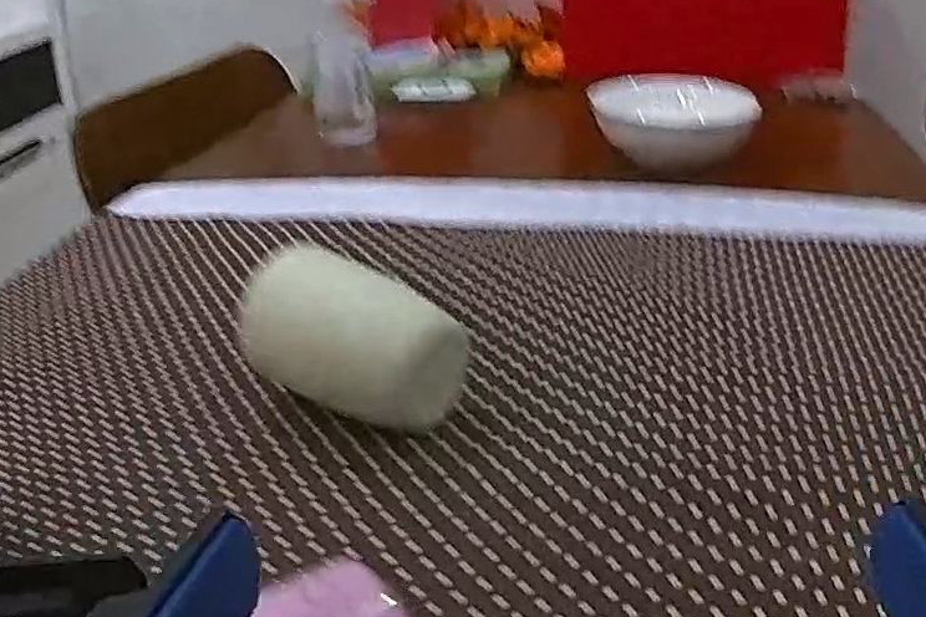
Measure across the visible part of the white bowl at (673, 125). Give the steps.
Real size: about 15.4 cm
Opposite edges: (598, 123), (757, 123)
Size in pixels = 757 - 598 = 159 px
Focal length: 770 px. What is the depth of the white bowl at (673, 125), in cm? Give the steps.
Depth = focal length * real size / size in pixels = 770 * 15.4 / 159 = 74.6 cm
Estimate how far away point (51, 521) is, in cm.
31.6
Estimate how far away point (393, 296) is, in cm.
37.7
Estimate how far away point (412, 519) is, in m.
0.336
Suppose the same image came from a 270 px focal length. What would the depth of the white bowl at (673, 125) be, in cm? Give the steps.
Depth = focal length * real size / size in pixels = 270 * 15.4 / 159 = 26.2 cm
